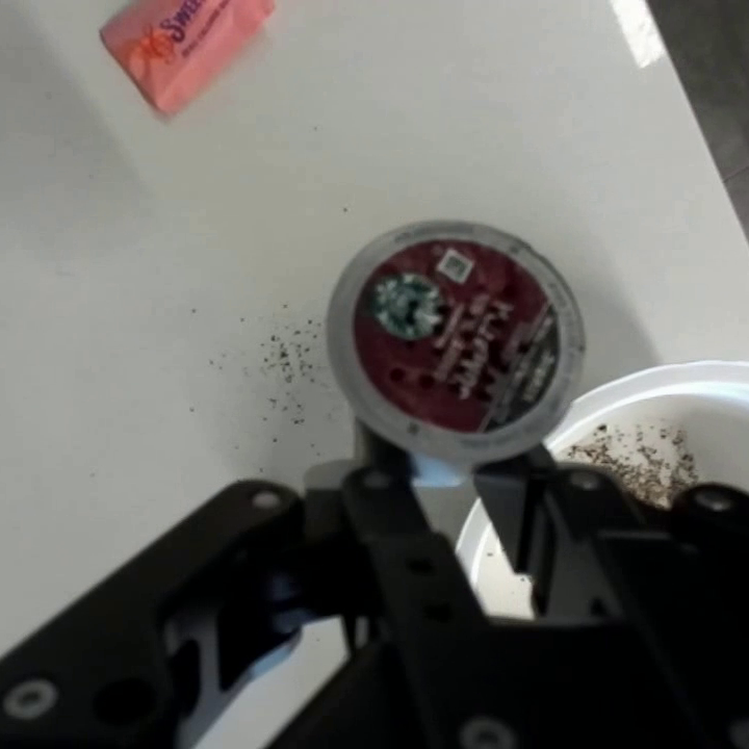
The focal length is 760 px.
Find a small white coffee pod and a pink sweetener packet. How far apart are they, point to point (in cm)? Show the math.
Small white coffee pod: pixel (461, 338), depth ~ 14.4 cm
Pink sweetener packet: pixel (185, 47), depth ~ 24.0 cm
Gap across the image ~ 11.7 cm
Depth gap = 24.0 - 14.4 = 9.6 cm
Distance = sqrt(gap across the image**2 + depth gap**2) = sqrt(11.7**2 + 9.6**2) = 15.1 cm
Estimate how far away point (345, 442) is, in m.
0.28
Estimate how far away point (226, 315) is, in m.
0.27
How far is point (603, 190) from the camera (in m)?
0.27
